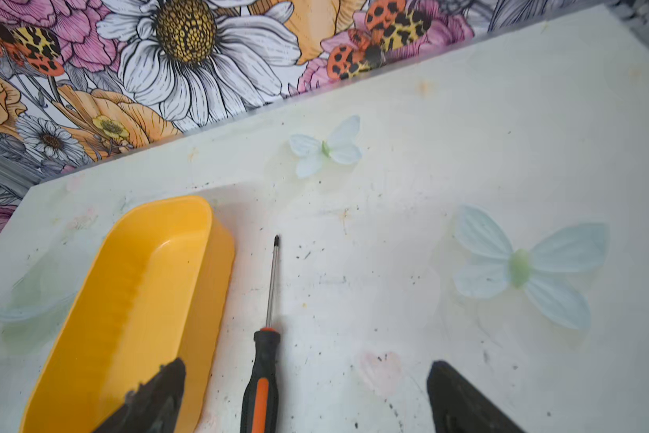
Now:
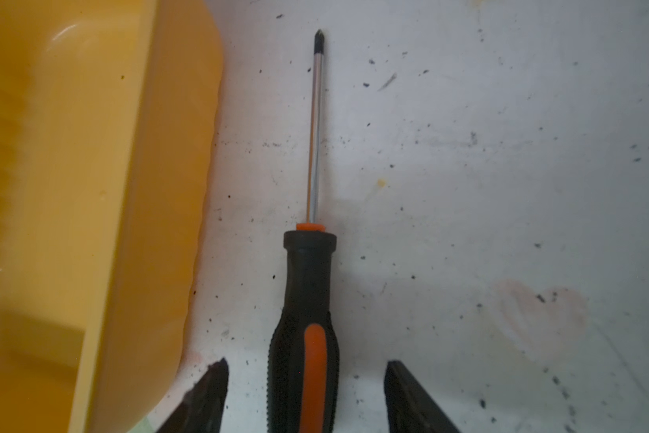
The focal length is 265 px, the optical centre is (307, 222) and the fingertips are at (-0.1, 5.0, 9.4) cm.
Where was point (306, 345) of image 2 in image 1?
[257, 389]
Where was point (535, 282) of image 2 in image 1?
[376, 350]
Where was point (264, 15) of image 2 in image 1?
[254, 228]
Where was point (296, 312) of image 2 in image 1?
[255, 373]
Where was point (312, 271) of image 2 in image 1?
[266, 351]
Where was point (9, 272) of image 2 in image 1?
[115, 371]
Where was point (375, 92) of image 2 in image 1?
[301, 260]
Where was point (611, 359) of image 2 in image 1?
[415, 390]
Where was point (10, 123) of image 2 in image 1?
[131, 289]
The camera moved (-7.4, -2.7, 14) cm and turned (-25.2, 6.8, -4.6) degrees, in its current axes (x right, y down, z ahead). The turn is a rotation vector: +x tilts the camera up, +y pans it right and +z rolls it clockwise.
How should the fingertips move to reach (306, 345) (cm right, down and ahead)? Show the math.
Same point in image 1: (257, 389)
Lens distortion: small, but non-square pixels can throw off triangulation
Depth by eye: about 10.0 cm
Right of the camera: about 0.0 cm
Down from the camera: about 4.3 cm
Offset = (right, down, depth) - fingertips = (0.0, 4.3, 10.0) - (-0.1, 5.0, 9.4) = (0.1, -0.7, 0.6) cm
Would the fingertips close on that exact spot? maybe
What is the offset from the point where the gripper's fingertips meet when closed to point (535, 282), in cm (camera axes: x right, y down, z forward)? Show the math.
Same point in image 1: (376, 350)
Lens distortion: small
Corrected for the turn = (376, 350) rotated by (25.2, -6.8, 4.6) degrees = (333, 227)
Shift in x = 333 - 535 = -202 px
Pixels from centre = 333 - 307 = 26 px
Depth = (focal length * move right - pixels from centre * move ahead) / shift = (265 * (-7.4) - 26 * 14) / (-202) = (-1961 - 364) / (-202) = -2325 / (-202) = 11.5 cm
Right of the camera: about 10.0 cm
Down from the camera: about 2.4 cm
Offset = (right, down, depth) - fingertips = (10.0, 2.4, 11.5) - (-0.1, 5.0, 9.4) = (10.1, -2.6, 2.1) cm
Would the fingertips close on that exact spot? no
